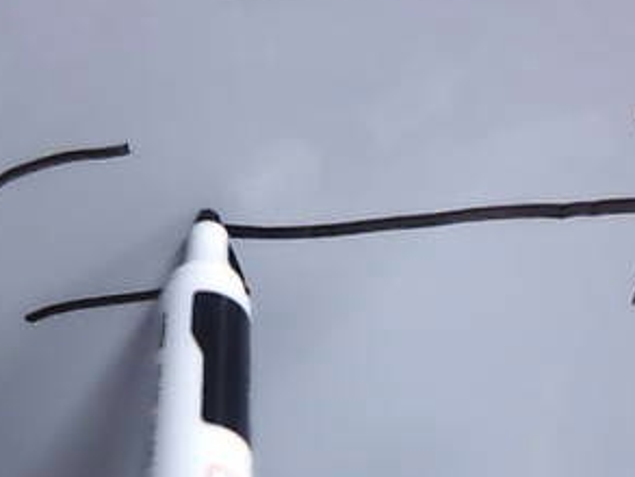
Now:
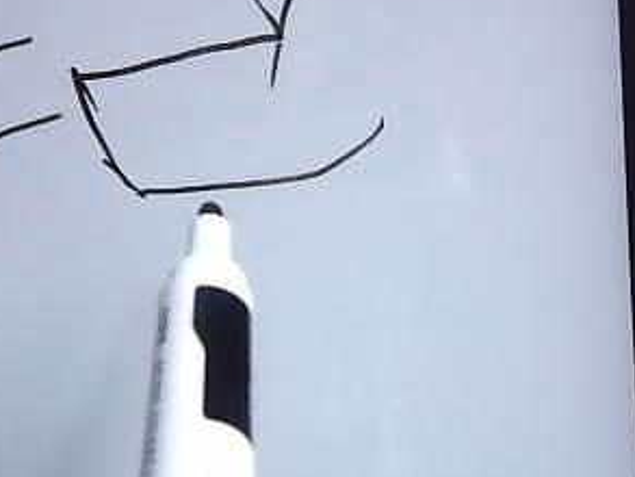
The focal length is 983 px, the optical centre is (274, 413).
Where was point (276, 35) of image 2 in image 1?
out of view
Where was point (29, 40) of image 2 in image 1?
[124, 148]
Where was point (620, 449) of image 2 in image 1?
out of view
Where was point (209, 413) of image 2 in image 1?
moved
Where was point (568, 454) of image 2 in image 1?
out of view
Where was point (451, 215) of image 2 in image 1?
out of view
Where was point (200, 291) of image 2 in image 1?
moved
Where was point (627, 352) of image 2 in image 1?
out of view
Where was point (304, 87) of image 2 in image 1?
out of view
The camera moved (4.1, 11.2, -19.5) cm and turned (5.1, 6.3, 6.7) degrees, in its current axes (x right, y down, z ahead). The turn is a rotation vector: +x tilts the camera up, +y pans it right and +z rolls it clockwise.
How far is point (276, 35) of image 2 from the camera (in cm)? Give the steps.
Match in image 1: out of view, so can't triangulate
Depth by eye ≈ 35.8 cm
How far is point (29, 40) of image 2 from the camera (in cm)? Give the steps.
Match in image 1: (124, 148)
Lens distortion: small
With the camera's turn undone = (124, 148) rotated by (-5.1, -6.3, -6.7) degrees = (-10, 260)
Parallax in y = 260 - 40 = 220 px
Pixels from centre = 260 - 413 = -153 px
Depth = (focal length * move down - pixels from centre * move ahead) / parallax = (983 * 11.2 - (-153) * (-19.5)) / 220 = (11009.6 - 2983.5) / 220 = 8026.1 / 220 = 36.5 cm
